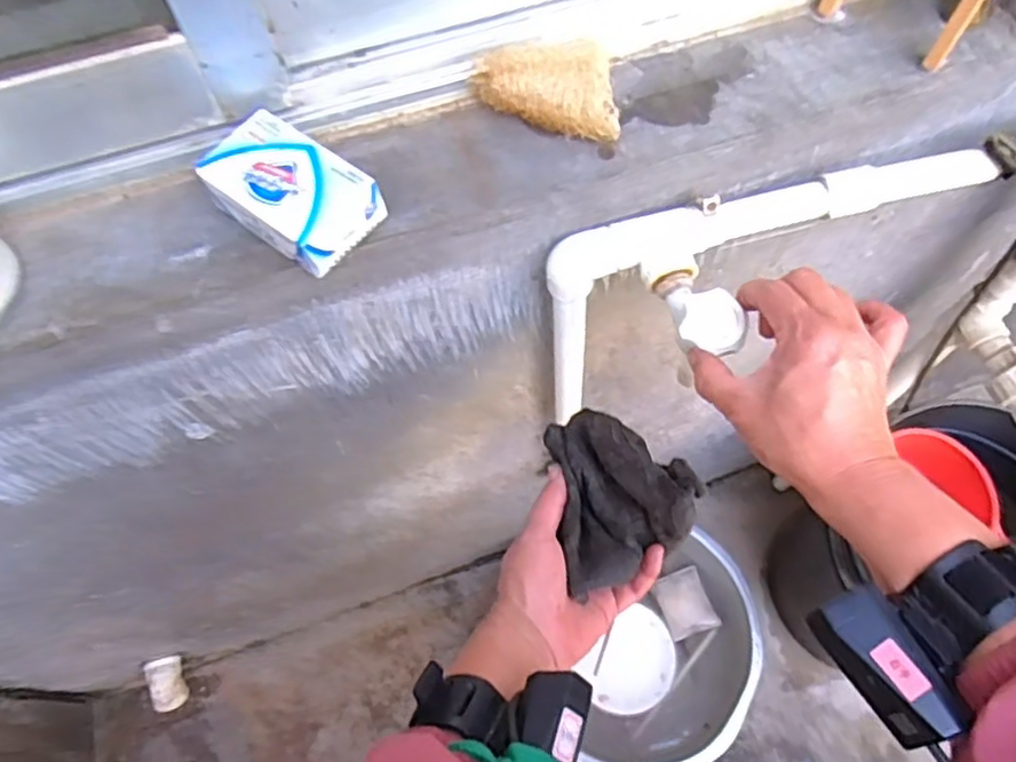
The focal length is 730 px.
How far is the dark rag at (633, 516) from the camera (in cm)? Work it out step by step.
Endpoints: (581, 409), (581, 600)
Physical span ~ 13.2 cm
Span in pixels = 600 - 409 = 191 px
Distance = focal length * physical span / span in pixels = 730 * 13.2 / 191 = 50.5 cm
